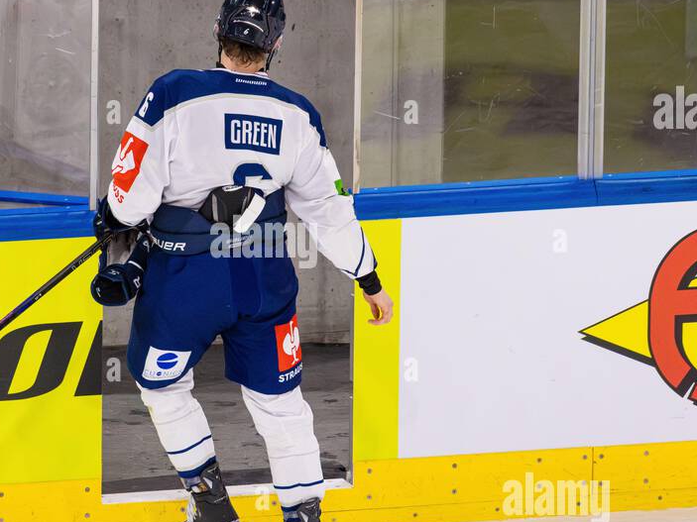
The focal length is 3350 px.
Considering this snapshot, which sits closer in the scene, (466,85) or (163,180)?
(163,180)

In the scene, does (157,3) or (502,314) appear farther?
(157,3)

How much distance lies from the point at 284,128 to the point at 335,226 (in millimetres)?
375

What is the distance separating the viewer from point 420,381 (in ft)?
35.4

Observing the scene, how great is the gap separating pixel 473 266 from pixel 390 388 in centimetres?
48

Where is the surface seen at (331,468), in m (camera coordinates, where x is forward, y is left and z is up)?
(12.08, 0.06, -0.75)

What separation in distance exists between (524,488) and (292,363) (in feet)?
5.64

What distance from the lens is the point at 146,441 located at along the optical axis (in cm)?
1277

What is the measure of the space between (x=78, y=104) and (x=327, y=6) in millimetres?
6350

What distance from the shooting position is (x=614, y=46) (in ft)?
36.3

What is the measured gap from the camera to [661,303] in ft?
36.4

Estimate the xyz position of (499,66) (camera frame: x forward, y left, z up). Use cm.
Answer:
(1119, -50, 65)

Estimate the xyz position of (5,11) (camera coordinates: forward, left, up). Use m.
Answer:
(10.10, 1.04, 0.76)

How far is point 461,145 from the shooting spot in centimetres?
1107

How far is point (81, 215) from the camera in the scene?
10109 mm

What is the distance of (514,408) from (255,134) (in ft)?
6.97

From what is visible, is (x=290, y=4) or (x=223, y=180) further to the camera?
(x=290, y=4)

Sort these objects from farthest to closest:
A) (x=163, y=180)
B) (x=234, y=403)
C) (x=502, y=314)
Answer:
(x=234, y=403)
(x=502, y=314)
(x=163, y=180)

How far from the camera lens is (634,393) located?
11126mm

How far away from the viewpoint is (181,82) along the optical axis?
9.10 metres

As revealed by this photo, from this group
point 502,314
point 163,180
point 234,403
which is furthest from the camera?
point 234,403

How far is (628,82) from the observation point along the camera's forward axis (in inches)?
438

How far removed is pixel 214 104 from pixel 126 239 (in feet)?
23.8
